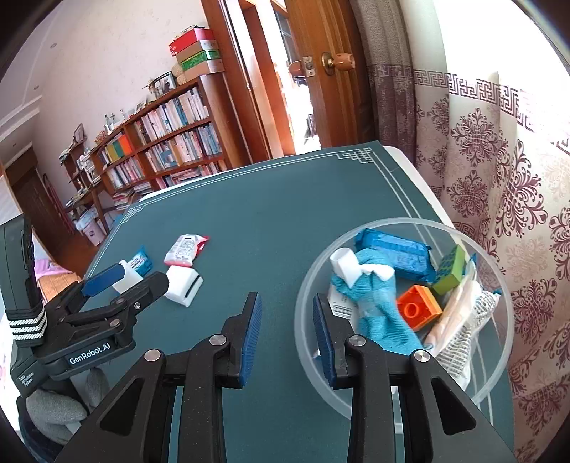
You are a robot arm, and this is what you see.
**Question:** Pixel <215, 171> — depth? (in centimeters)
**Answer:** 136.2 centimeters from the camera.

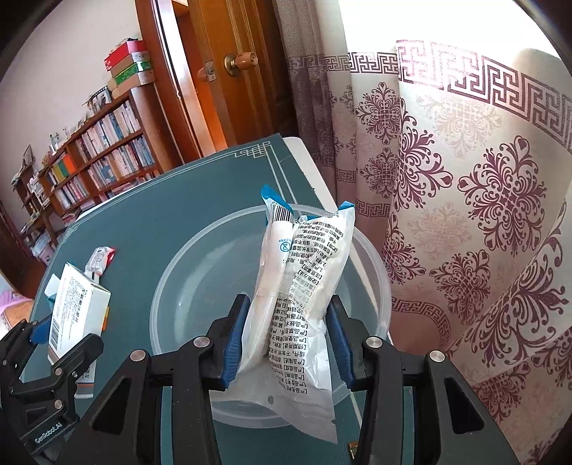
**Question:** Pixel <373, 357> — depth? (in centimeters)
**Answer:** 6.8 centimeters from the camera.

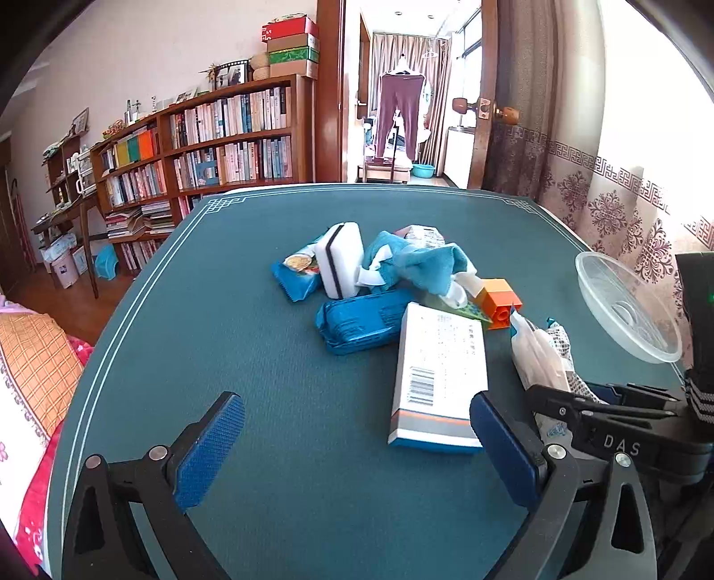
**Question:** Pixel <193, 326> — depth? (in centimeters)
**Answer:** 22.9 centimeters from the camera.

